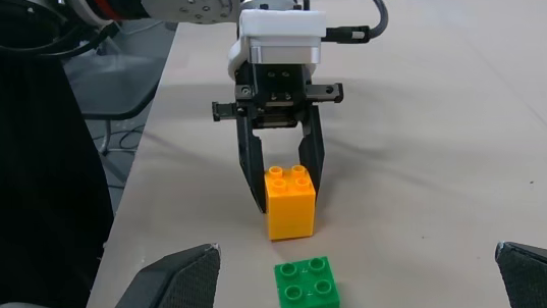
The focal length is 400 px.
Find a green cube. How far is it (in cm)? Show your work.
Location: (309, 297)
Edges: (280, 305), (338, 296)
Size in pixels = √((338 − 280)² + (305 − 296)²) = 59 px
Physical size ≈ 2.9 cm
Depth = focal length × physical size / size in pixels = 400 × 2.9 / 59 = 19.7 cm
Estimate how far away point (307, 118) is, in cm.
28.8
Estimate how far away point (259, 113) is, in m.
0.280
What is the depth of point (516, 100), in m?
0.407
